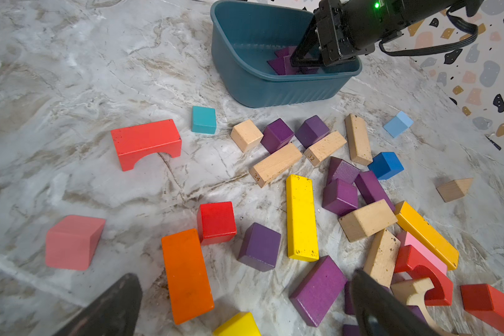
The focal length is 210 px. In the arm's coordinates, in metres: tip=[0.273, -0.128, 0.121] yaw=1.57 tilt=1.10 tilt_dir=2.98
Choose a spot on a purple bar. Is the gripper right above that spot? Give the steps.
Purple bar: at (312, 298)
Spot straight below the gripper: (214, 293)
Error right in the image ≈ 0.093 m
Error up in the image ≈ -0.001 m
Image right, in the arm's axes = (cos(yaw), sin(yaw)) = (cos(1.57), sin(1.57)) = (0.001, 1.000)
Image up, in the arm's axes = (-sin(yaw), cos(yaw)) = (-1.000, 0.001)
Move = error right · image right + error up · image up = 0.093 · (0.001, 1.000) + (-0.001) · (-1.000, 0.001) = (0.001, 0.093) m
Goal = tip + move = (0.273, -0.128) + (0.001, 0.093) = (0.274, -0.035) m
Distance to move = √(0.001² + 0.093²) = 0.093 m
Lined up (within 0.02 m)? 0.093 ≥ 0.02, so no
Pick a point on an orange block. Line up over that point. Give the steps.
Orange block: at (192, 300)
Spot straight below the gripper: (214, 293)
Error right in the image ≈ -0.016 m
Error up in the image ≈ -0.004 m
Image right, in the arm's axes = (cos(yaw), sin(yaw)) = (cos(1.57), sin(1.57)) = (0.001, 1.000)
Image up, in the arm's axes = (-sin(yaw), cos(yaw)) = (-1.000, 0.001)
Move = error right · image right + error up · image up = -0.016 · (0.001, 1.000) + (-0.004) · (-1.000, 0.001) = (0.004, -0.016) m
Goal = tip + move = (0.273, -0.128) + (0.004, -0.016) = (0.277, -0.144) m
Distance to move = √(0.004² + (-0.016)²) = 0.016 m
Lined up already (within 0.02 m)? 0.016 < 0.02, so yes
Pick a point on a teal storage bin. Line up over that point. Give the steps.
Teal storage bin: at (254, 29)
Spot straight below the gripper: (214, 293)
Error right in the image ≈ 0.035 m
Error up in the image ≈ 0.369 m
Image right, in the arm's axes = (cos(yaw), sin(yaw)) = (cos(1.57), sin(1.57)) = (0.001, 1.000)
Image up, in the arm's axes = (-sin(yaw), cos(yaw)) = (-1.000, 0.001)
Move = error right · image right + error up · image up = 0.035 · (0.001, 1.000) + 0.369 · (-1.000, 0.001) = (-0.369, 0.035) m
Goal = tip + move = (0.273, -0.128) + (-0.369, 0.035) = (-0.096, -0.093) m
Distance to move = √((-0.369)² + 0.035²) = 0.371 m
Lined up already (within 0.02 m)? 0.371 ≥ 0.02, so no
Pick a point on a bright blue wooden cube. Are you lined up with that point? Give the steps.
Bright blue wooden cube: at (385, 165)
Spot straight below the gripper: (214, 293)
Error right in the image ≈ 0.233 m
Error up in the image ≈ 0.151 m
Image right, in the arm's axes = (cos(yaw), sin(yaw)) = (cos(1.57), sin(1.57)) = (0.001, 1.000)
Image up, in the arm's axes = (-sin(yaw), cos(yaw)) = (-1.000, 0.001)
Move = error right · image right + error up · image up = 0.233 · (0.001, 1.000) + 0.151 · (-1.000, 0.001) = (-0.151, 0.233) m
Goal = tip + move = (0.273, -0.128) + (-0.151, 0.233) = (0.122, 0.105) m
Distance to move = √((-0.151)² + 0.233²) = 0.278 m
Lined up (within 0.02 m)? 0.278 ≥ 0.02, so no
